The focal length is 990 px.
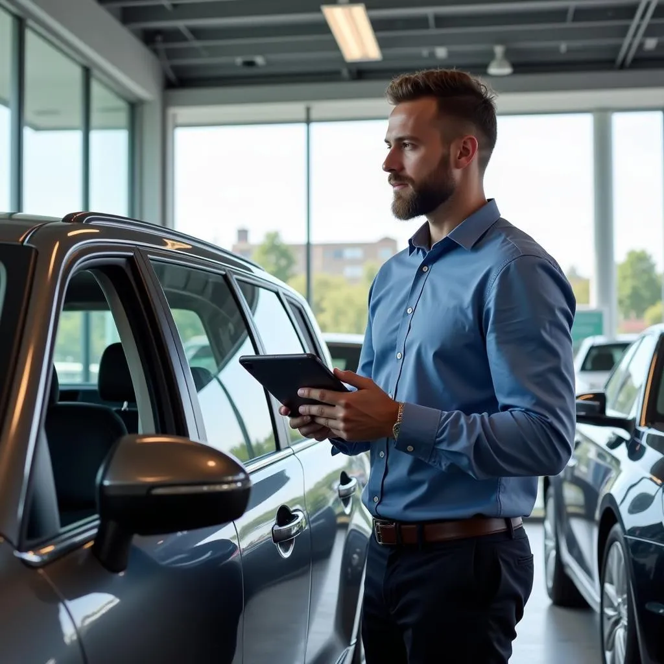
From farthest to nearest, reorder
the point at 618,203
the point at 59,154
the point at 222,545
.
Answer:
1. the point at 618,203
2. the point at 59,154
3. the point at 222,545

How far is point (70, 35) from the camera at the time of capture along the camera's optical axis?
8.48 metres

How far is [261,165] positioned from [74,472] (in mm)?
10052

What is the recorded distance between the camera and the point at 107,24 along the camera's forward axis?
9.25m

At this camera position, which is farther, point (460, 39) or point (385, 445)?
point (460, 39)

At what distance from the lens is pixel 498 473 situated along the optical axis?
1.79 metres

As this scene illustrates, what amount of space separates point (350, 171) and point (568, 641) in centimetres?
762

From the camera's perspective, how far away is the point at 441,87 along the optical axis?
2062 mm

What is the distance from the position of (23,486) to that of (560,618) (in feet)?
14.6

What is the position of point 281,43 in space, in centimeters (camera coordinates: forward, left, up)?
(1041, 53, 302)

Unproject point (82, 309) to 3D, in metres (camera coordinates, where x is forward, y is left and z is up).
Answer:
(3.08, 0.77, 0.07)

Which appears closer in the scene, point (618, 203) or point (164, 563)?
point (164, 563)

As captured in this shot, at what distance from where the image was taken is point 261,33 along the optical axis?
10.1 meters

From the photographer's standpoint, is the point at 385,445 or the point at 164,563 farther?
the point at 385,445

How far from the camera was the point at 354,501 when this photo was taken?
298 cm

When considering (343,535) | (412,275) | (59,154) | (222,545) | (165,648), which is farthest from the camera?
(59,154)

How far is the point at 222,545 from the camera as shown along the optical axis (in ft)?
5.75

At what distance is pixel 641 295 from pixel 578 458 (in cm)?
703

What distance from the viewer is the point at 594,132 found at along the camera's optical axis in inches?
442

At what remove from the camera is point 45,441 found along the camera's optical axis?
1501mm

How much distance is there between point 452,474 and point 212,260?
2.60ft

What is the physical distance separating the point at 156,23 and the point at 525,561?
8708 mm

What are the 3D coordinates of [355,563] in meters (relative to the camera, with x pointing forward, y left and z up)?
(2.90, -0.07, -0.68)
